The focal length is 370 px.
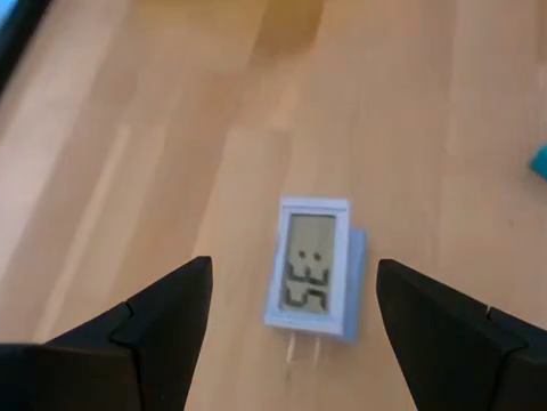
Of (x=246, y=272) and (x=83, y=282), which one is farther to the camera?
(x=83, y=282)

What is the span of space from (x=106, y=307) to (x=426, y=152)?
0.22 metres

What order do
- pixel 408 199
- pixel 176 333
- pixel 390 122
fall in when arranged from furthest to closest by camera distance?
pixel 390 122 > pixel 408 199 > pixel 176 333

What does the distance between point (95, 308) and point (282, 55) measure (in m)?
0.22

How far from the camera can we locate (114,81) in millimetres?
306

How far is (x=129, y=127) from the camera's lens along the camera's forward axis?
0.927ft

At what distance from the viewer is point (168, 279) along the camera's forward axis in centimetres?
8.7

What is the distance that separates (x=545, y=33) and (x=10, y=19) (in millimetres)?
449

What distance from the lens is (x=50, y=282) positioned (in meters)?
0.24

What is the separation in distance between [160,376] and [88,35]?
0.36m

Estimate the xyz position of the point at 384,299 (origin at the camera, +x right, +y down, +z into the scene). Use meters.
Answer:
(0.030, 0.026, 0.101)

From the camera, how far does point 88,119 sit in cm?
29.7

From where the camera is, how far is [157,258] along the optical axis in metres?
0.23

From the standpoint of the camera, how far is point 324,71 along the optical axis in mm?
262

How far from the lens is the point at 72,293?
238 millimetres

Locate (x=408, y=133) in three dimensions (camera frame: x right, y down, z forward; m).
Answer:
(0.083, -0.044, 0.230)

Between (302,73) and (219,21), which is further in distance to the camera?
(219,21)

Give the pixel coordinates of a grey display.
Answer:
(312, 274)
